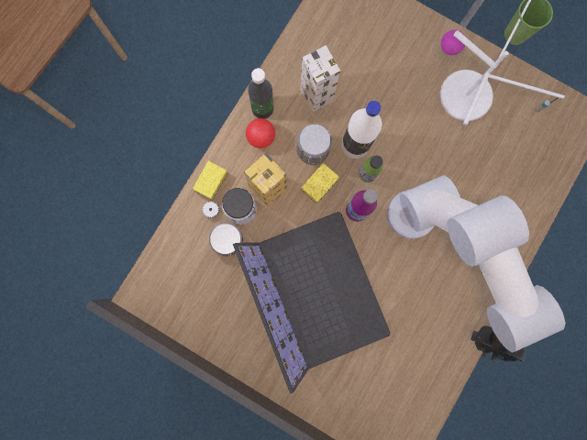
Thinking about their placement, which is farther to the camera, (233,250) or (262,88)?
(233,250)

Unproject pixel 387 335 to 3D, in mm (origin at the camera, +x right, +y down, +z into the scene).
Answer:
(241, 295, 1344)

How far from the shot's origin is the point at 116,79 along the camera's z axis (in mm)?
2324

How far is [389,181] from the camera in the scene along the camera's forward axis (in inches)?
55.31

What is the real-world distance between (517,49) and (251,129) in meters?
1.605

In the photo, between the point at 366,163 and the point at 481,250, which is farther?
the point at 366,163

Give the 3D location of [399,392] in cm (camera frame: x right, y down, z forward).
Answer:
(27.0, 44.1, 133.8)

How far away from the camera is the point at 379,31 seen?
1.456 metres

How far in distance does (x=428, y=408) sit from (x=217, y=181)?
79.4 cm

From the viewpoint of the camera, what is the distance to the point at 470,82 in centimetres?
142.6

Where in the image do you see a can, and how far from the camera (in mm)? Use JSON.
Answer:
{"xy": [225, 238], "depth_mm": 1345}

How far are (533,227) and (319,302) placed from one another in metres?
0.604

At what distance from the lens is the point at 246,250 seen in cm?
121.6

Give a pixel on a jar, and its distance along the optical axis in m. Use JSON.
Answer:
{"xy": [239, 205], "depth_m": 1.276}

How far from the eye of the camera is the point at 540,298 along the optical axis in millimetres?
1001

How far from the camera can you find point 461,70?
143.3 centimetres

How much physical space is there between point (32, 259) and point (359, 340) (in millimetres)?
1558

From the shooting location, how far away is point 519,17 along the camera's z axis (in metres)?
1.194

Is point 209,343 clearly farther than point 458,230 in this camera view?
Yes
